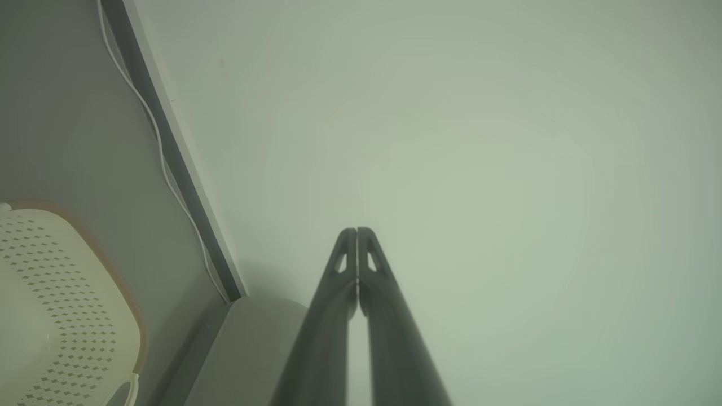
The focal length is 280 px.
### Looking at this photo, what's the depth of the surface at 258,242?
80 cm

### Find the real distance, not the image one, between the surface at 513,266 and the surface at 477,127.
42 cm

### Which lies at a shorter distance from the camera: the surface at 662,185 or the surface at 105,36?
The surface at 105,36

